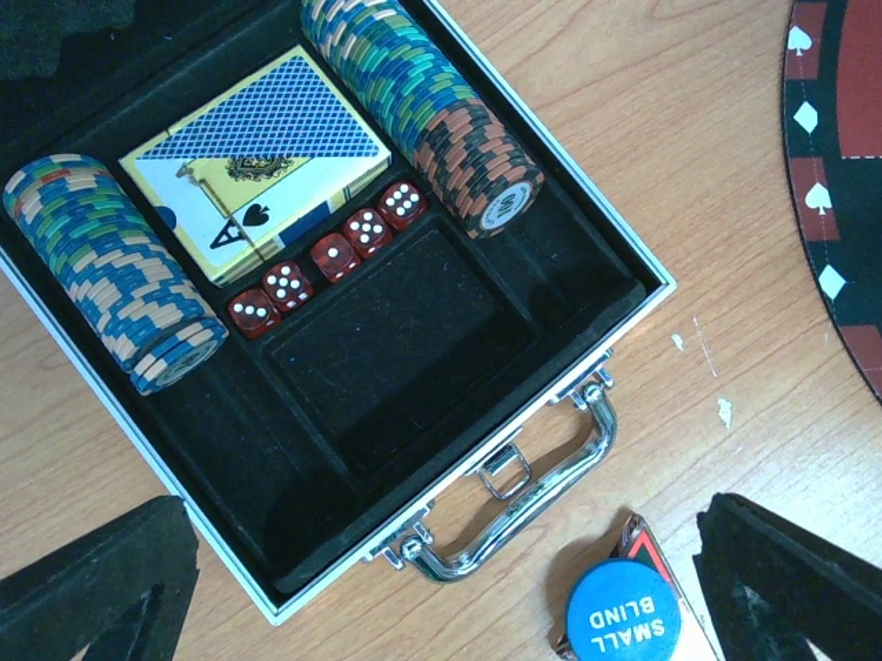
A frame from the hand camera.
**Question:** Which direction word would guide someone correctly about where the case handle is relative to the round blue plastic disc, right or left?
**Answer:** Left.

**Question:** If a vertical crop line were drawn between the case handle and the round blue plastic disc, which side, right or left, should you keep to retain the round blue plastic disc?
**Answer:** Right.

